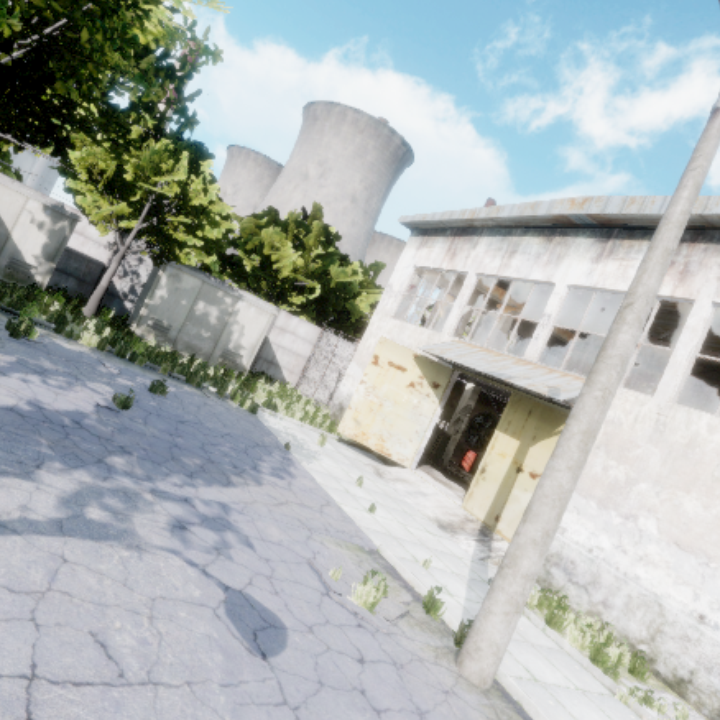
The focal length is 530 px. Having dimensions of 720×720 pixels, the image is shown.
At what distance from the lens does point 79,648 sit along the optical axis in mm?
4445

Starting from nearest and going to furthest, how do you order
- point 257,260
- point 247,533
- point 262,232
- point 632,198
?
point 247,533 < point 632,198 < point 262,232 < point 257,260

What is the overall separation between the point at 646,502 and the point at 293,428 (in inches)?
405

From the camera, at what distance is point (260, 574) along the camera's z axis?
24.1ft

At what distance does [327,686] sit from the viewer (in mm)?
5864

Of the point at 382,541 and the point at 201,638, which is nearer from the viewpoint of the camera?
the point at 201,638

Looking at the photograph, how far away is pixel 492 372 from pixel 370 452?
7.17 metres

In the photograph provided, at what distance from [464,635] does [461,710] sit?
166cm

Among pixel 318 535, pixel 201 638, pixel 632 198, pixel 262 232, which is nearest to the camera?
pixel 201 638

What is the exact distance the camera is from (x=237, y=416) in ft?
52.2

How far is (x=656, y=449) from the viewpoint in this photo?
1347 cm

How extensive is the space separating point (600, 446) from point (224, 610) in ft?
37.1

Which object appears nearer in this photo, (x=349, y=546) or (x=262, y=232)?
(x=349, y=546)

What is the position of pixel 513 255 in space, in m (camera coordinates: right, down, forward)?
(5.35, -3.81, 19.24)

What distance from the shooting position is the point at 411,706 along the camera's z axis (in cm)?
637

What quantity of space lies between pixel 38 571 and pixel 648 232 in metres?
16.3

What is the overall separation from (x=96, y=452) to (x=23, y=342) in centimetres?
578

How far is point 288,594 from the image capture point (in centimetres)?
725

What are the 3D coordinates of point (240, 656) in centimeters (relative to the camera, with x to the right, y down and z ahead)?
(-123, 293, 552)

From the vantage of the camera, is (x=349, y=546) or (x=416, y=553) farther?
(x=416, y=553)

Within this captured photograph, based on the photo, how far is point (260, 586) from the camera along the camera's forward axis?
23.1 feet

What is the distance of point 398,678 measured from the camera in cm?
678

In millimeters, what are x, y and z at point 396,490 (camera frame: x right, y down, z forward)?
(1007, 3900, 16958)
